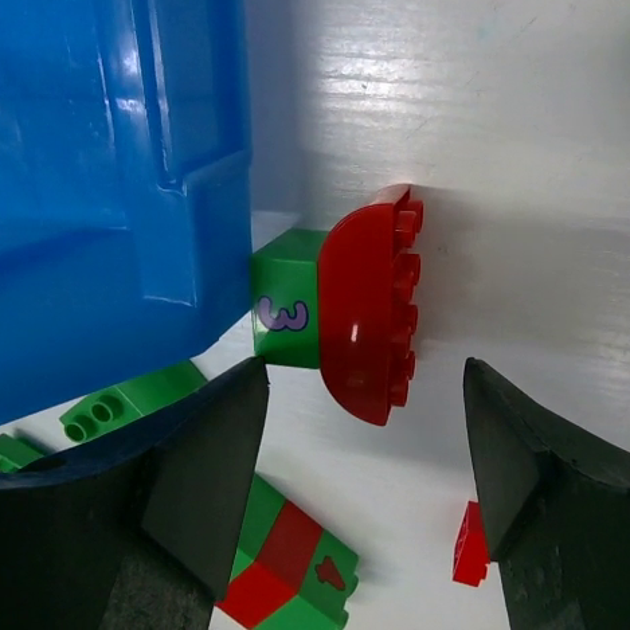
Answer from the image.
[request] In the photo, is the green lego at pixel (113, 407) right or left of the green brick at pixel (284, 263)?
[A] left
[B] right
[reply] A
[request] On screen, must the green lego at pixel (113, 407) move down or up to reach the green brick at pixel (284, 263)?
[A] up
[B] down
[reply] A
